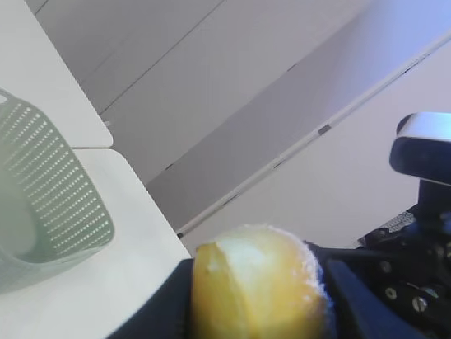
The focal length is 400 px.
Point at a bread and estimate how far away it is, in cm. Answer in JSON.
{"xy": [262, 332], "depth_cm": 8.4}
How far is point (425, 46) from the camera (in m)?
1.25
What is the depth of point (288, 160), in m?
1.38
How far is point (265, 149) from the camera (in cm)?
147.1
